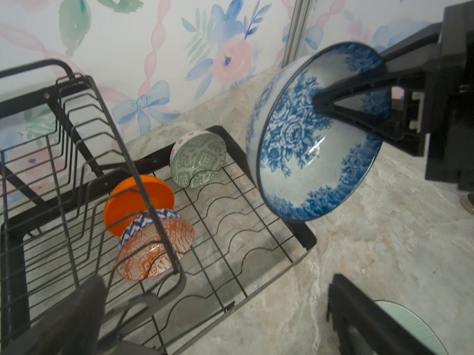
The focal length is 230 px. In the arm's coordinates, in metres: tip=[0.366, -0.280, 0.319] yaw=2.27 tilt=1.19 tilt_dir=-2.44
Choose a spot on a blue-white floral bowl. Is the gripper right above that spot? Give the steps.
Blue-white floral bowl: pixel (310, 154)
Going straight down, the gripper lands at: (217, 348)
Error right in the picture ≈ 0.087 m
Error up in the picture ≈ 0.113 m
Picture right, in the arm's axes = (cos(yaw), sin(yaw)) = (cos(2.27), sin(2.27)) = (-0.644, 0.765)
Picture up, in the arm's axes = (-sin(yaw), cos(yaw)) = (-0.765, -0.644)
Move = error right × picture right + error up × picture up = 0.087 × (-0.644, 0.765) + 0.113 × (-0.765, -0.644) = (-0.142, -0.006) m
Goal = tip + move = (0.366, -0.280) + (-0.142, -0.006) = (0.224, -0.286) m
Length of the move = √((-0.142)² + (-0.006)²) = 0.142 m
Lined up (within 0.02 m)? 0.142 ≥ 0.02, so no
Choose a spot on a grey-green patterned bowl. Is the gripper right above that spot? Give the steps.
Grey-green patterned bowl: pixel (198, 160)
Going straight down, the gripper lands at: (217, 348)
Error right in the picture ≈ -0.036 m
Error up in the picture ≈ 0.293 m
Picture right, in the arm's axes = (cos(yaw), sin(yaw)) = (cos(2.27), sin(2.27)) = (-0.644, 0.765)
Picture up, in the arm's axes = (-sin(yaw), cos(yaw)) = (-0.765, -0.644)
Move = error right × picture right + error up × picture up = -0.036 × (-0.644, 0.765) + 0.293 × (-0.765, -0.644) = (-0.201, -0.216) m
Goal = tip + move = (0.366, -0.280) + (-0.201, -0.216) = (0.165, -0.496) m
Length of the move = √((-0.201)² + (-0.216)²) = 0.295 m
Lined up (within 0.02 m)? 0.295 ≥ 0.02, so no
